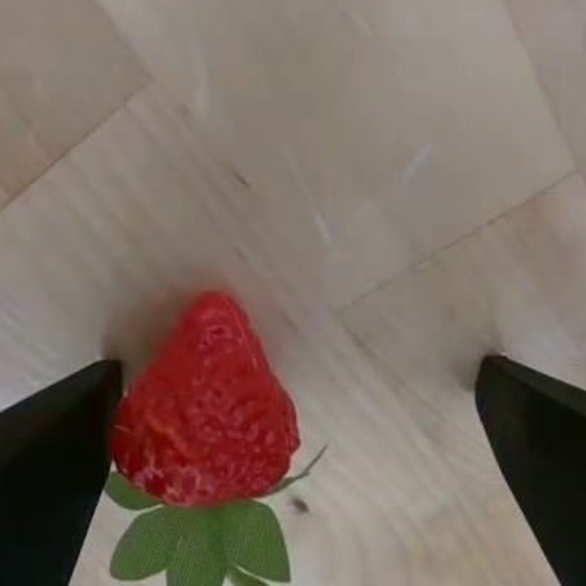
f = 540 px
side-to-side offset of the strawberry at (x=205, y=409) from fingertips
(in inches) Format: JSON Positive means left.
Answer:
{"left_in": 0.7}
